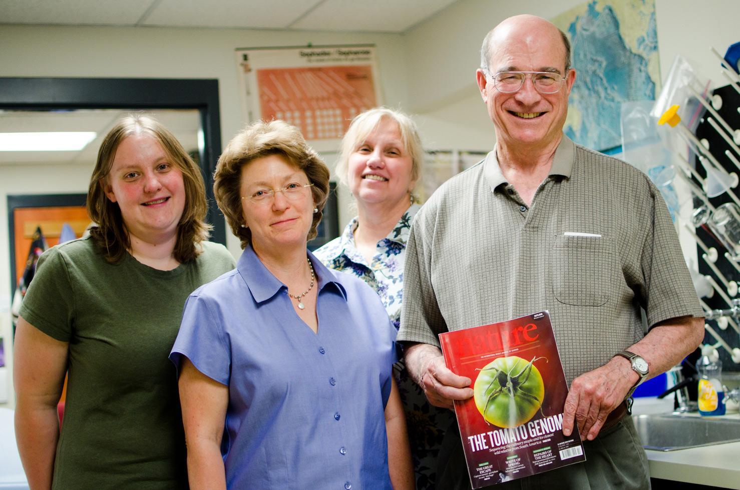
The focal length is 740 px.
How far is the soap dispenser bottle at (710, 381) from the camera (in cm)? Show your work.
Endpoints: (704, 348), (707, 416)
True size ~ 20.6 cm
Size in pixels = sqrt((707 - 704)**2 + (416 - 348)**2) = 68 px
Depth = focal length * true size / size in pixels = 740 * 20.6 / 68 = 224.2 cm
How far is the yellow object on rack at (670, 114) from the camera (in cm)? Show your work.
Endpoints: (678, 105), (659, 125)
True size ~ 9.0 cm
Size in pixels = sqrt((678 - 659)**2 + (125 - 105)**2) = 28 px
Depth = focal length * true size / size in pixels = 740 * 9.0 / 28 = 237.9 cm
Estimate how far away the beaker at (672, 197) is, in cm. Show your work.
Endpoints: (651, 169), (701, 225)
True size ~ 24.9 cm
Size in pixels = sqrt((701 - 651)**2 + (225 - 169)**2) = 75 px
Depth = focal length * true size / size in pixels = 740 * 24.9 / 75 = 245.7 cm
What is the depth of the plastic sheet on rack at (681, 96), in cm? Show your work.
Endpoints: (685, 59), (657, 120)
True size ~ 21.8 cm
Size in pixels = sqrt((685 - 657)**2 + (120 - 59)**2) = 67 px
Depth = focal length * true size / size in pixels = 740 * 21.8 / 67 = 240.8 cm
